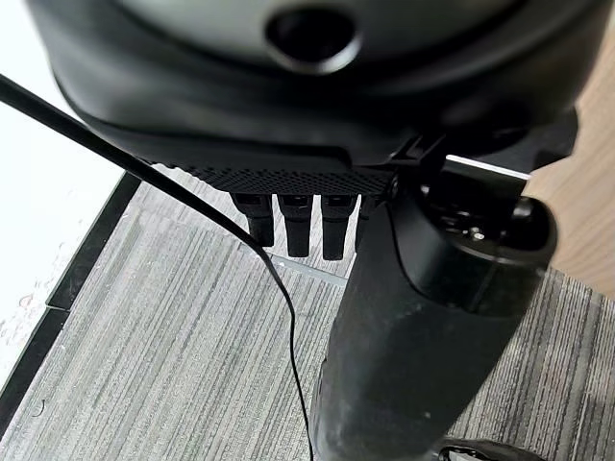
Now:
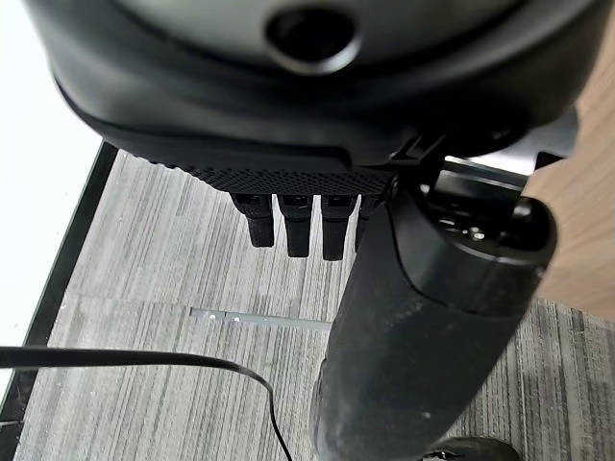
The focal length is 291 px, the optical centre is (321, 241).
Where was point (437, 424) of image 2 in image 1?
on the gripper
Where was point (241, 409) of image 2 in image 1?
[268, 350]
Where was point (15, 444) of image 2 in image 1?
[59, 329]
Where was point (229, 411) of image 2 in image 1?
[256, 348]
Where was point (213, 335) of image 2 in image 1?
[256, 274]
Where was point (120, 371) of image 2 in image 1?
[164, 286]
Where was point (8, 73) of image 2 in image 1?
out of view
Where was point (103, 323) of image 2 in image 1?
[157, 239]
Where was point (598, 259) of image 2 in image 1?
out of view
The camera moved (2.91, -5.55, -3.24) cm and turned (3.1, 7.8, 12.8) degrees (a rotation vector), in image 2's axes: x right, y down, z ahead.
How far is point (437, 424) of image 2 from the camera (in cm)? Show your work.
Match in image 1: it moves with the camera, so can't triangulate
Estimated depth ≈ 6.4 cm
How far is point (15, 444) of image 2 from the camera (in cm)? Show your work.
Match in image 1: (59, 329)
Lens distortion: too large to triangulate
Estimated depth ≈ 55.8 cm
